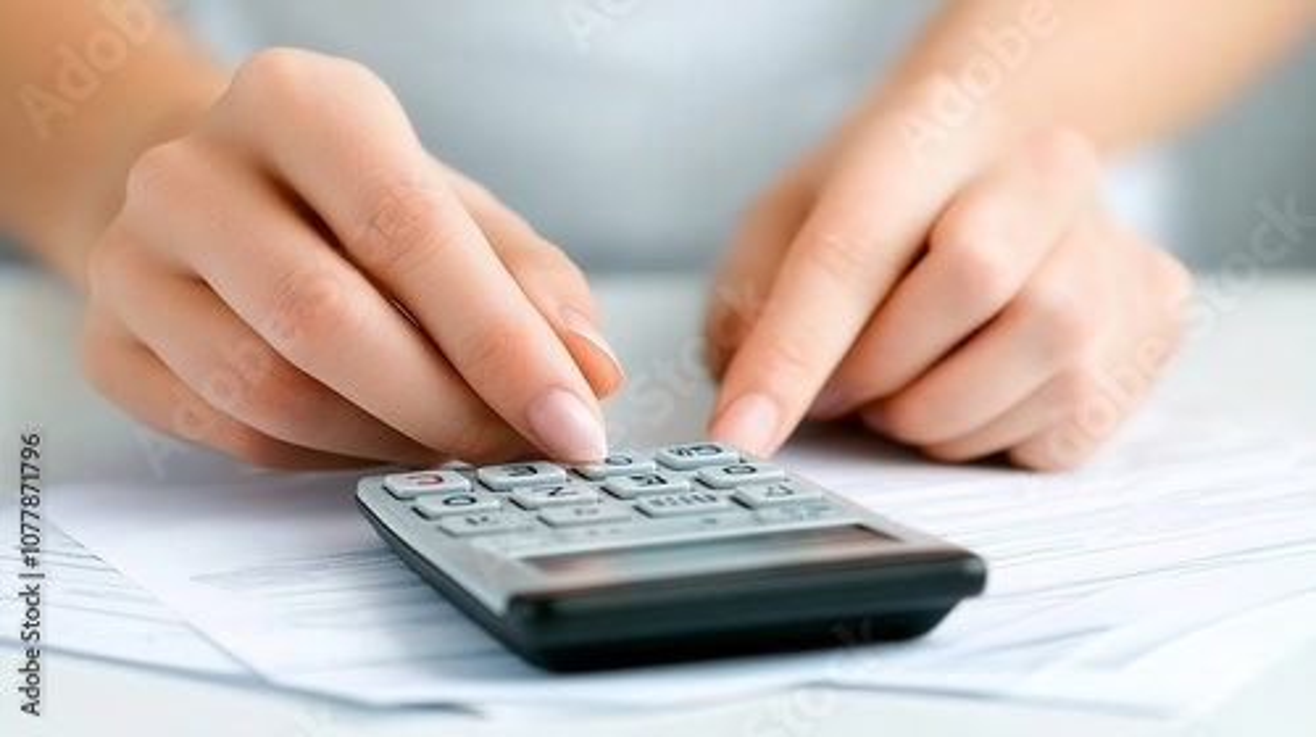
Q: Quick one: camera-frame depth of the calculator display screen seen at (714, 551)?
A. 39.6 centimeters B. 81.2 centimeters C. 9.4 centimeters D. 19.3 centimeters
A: A.
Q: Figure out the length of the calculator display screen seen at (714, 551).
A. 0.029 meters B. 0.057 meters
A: B.
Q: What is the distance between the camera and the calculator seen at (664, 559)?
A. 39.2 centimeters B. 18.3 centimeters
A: A.
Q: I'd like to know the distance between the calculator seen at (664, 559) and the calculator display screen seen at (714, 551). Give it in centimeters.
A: 0.9 centimeters
